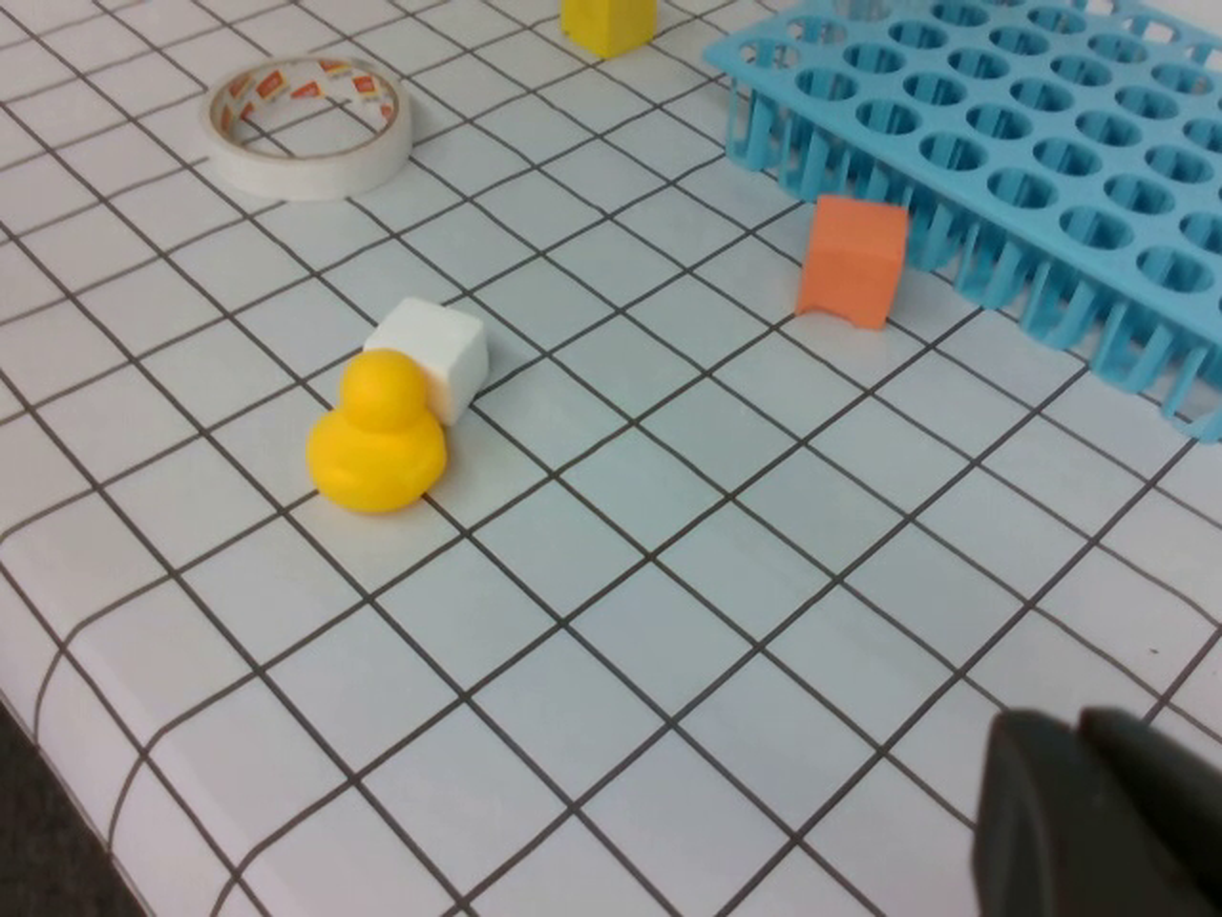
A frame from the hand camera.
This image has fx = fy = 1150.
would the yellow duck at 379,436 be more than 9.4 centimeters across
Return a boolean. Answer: False
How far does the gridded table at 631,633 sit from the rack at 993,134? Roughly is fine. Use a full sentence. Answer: The distance separating the rack at 993,134 and the gridded table at 631,633 is roughly 30 centimeters.
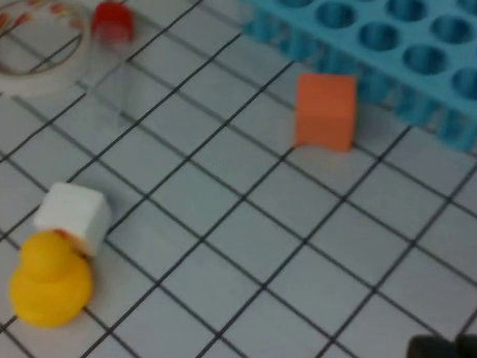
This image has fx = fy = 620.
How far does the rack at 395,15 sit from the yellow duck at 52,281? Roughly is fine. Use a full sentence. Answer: The distance separating the yellow duck at 52,281 and the rack at 395,15 is roughly 30 centimeters.
